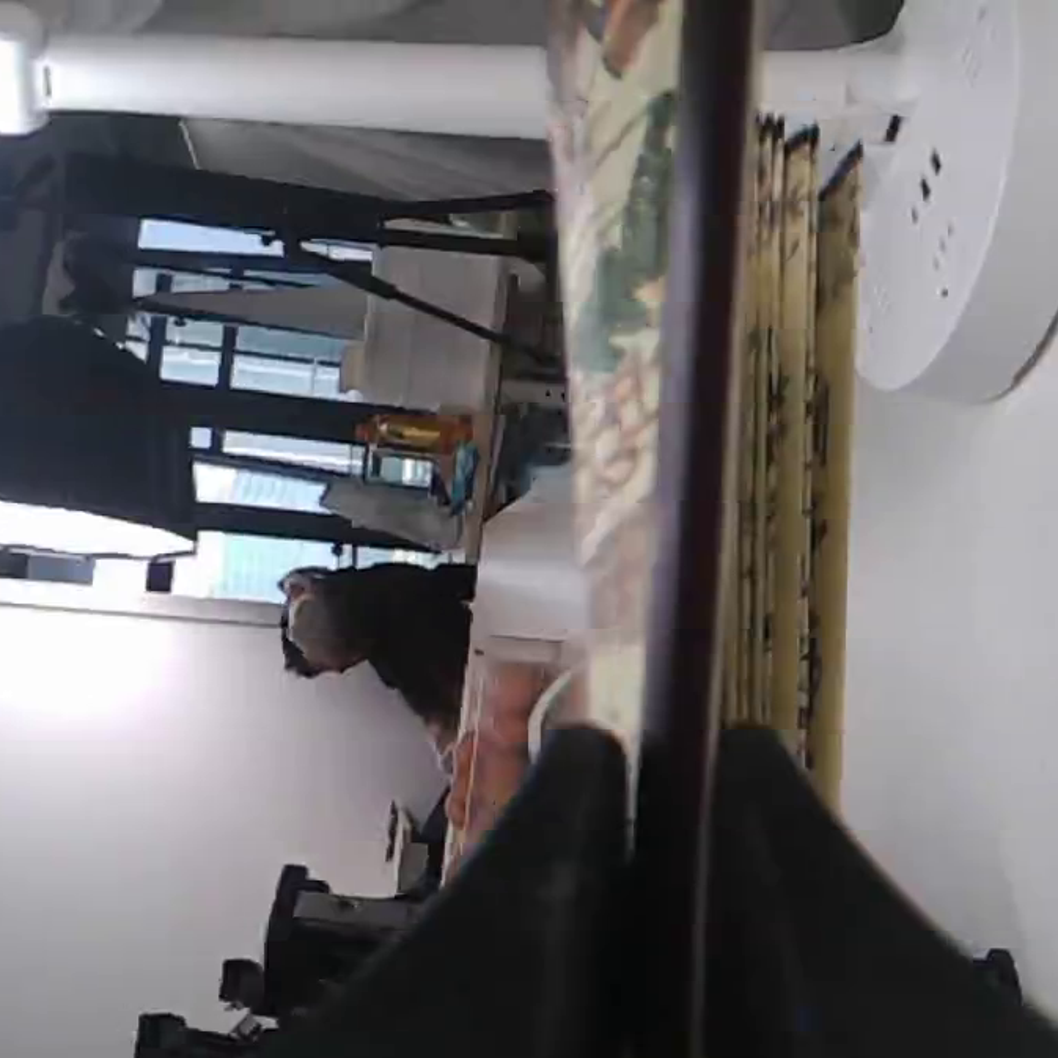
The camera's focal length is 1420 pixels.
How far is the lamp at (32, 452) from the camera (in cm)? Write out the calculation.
True size: about 59.7 cm
Opposite edges: (24, 550), (43, 320)
Size in the image = sqrt((43 - 24)^2 + (550 - 320)^2) = 231 px
Depth = focal length * true size / size in the image = 1420 * 59.7 / 231 = 367.0 cm
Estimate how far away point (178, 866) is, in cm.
360.5
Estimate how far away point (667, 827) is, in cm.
9.9
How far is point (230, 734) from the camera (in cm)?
371.7
